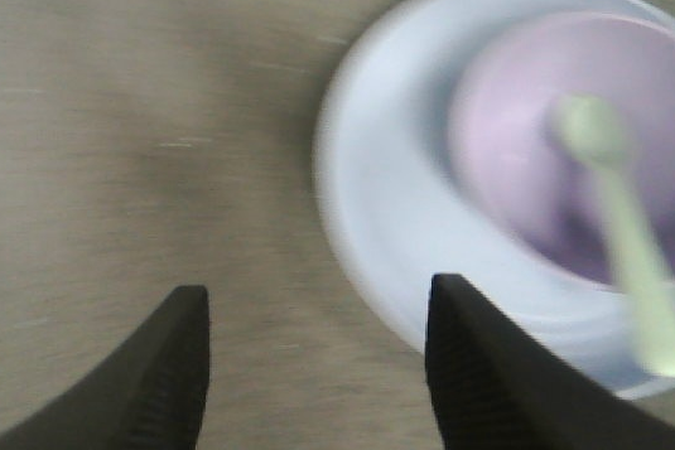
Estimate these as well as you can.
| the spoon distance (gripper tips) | 26 centimeters |
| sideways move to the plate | 5 centimeters to the right |
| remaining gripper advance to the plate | 19 centimeters |
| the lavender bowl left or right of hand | right |
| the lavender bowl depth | 32 centimeters |
